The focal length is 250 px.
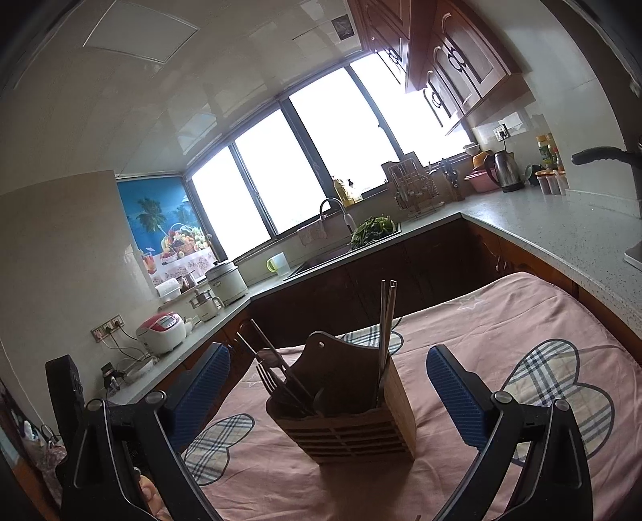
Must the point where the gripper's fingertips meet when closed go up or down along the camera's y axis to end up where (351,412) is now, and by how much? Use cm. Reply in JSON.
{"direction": "down", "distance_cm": 11.6}

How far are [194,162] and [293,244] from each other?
1.526 meters

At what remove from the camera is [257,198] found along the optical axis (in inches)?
86.91

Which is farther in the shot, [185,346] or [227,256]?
[227,256]

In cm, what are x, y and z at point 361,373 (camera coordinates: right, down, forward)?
(4.1, 11.5, 26.9)

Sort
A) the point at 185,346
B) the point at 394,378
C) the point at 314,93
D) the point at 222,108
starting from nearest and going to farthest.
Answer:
1. the point at 394,378
2. the point at 185,346
3. the point at 222,108
4. the point at 314,93

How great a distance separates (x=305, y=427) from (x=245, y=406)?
0.321 m

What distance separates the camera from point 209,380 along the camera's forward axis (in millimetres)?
90

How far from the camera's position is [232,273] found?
5.859 feet

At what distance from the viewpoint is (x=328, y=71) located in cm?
161.5

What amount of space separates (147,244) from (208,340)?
1155mm

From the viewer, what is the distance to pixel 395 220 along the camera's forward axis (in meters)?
1.715

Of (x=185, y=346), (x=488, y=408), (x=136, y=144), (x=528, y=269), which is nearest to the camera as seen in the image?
(x=488, y=408)

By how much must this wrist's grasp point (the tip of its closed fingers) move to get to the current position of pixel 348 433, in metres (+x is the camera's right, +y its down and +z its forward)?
(0.023, 0.139, 0.103)

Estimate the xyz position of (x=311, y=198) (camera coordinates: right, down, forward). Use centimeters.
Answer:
(-13.2, -67.3, 209.9)

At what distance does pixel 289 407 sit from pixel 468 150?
197.6cm

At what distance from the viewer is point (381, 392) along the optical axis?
20.8cm

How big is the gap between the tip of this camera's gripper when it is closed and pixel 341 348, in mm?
151

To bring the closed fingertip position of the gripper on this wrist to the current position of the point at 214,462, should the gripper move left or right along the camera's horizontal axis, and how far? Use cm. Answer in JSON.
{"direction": "left", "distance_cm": 21.3}

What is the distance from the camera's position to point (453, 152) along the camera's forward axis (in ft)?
5.268

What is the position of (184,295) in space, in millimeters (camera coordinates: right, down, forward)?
(-1128, 166, 1732)

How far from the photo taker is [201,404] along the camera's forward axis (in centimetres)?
8.0

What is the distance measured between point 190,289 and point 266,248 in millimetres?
759

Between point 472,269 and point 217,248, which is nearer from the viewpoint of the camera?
point 472,269

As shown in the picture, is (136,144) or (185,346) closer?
(185,346)

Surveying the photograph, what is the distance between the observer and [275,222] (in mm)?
2268

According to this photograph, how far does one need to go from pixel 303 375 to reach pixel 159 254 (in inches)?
81.19
